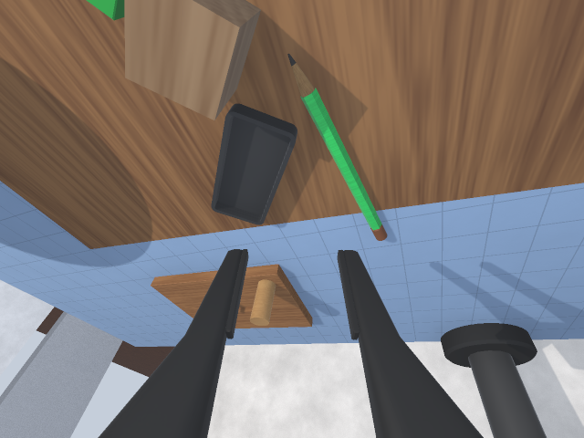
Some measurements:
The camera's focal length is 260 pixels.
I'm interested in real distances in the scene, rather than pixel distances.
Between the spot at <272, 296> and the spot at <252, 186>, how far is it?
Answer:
0.115 metres
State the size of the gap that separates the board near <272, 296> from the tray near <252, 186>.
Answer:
0.066 metres
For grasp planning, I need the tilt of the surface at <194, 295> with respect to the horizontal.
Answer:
0°
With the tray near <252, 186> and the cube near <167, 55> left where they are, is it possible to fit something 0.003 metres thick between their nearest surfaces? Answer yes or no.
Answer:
yes
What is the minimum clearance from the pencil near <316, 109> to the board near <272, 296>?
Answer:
0.095 metres
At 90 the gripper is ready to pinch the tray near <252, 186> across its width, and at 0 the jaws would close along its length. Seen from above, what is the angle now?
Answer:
71°
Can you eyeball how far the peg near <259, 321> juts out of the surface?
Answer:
0.037 metres
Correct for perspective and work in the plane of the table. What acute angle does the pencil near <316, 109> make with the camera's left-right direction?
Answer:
59°
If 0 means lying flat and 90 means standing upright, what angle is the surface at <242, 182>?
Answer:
0°
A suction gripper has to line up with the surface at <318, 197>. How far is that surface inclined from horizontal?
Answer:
0°
